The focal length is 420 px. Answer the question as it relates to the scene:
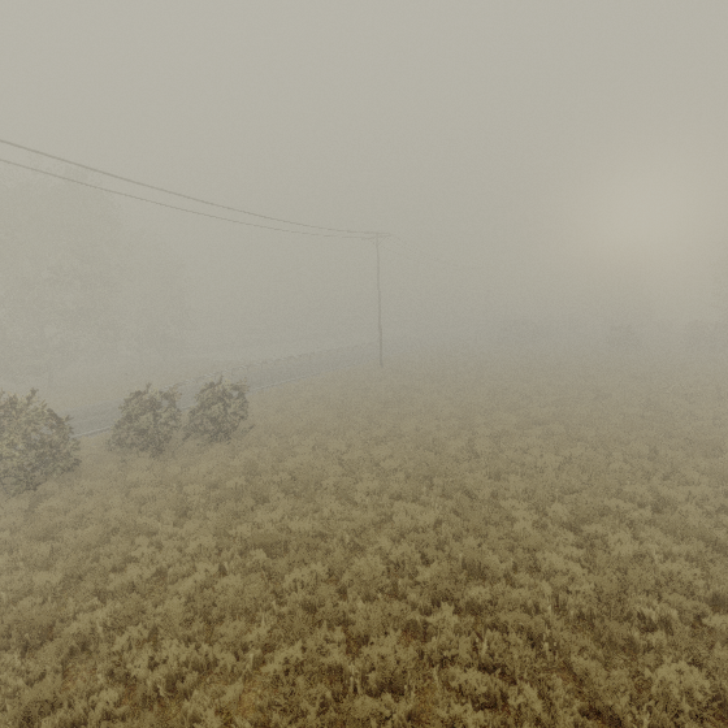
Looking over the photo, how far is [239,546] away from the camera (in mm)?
9775

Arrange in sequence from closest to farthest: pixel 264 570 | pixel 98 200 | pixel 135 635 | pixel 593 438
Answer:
pixel 135 635 → pixel 264 570 → pixel 593 438 → pixel 98 200

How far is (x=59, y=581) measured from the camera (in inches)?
342

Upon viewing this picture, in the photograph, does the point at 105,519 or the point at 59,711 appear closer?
the point at 59,711

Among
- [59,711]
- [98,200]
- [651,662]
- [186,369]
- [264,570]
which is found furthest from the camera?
[186,369]

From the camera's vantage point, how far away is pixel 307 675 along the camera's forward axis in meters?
5.90

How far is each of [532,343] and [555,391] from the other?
3127 cm

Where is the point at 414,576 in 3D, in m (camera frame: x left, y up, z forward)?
(-1.01, -4.32, 8.53)

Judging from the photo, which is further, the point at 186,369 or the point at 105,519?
the point at 186,369

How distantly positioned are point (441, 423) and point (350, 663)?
1346 centimetres

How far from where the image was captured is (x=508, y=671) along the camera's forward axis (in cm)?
625

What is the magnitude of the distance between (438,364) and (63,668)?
33613 millimetres

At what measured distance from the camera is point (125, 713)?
232 inches

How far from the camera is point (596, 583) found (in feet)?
25.2

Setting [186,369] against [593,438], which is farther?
[186,369]

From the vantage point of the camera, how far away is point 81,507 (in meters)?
11.5

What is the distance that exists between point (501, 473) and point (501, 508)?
2.65m

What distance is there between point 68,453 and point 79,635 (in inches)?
388
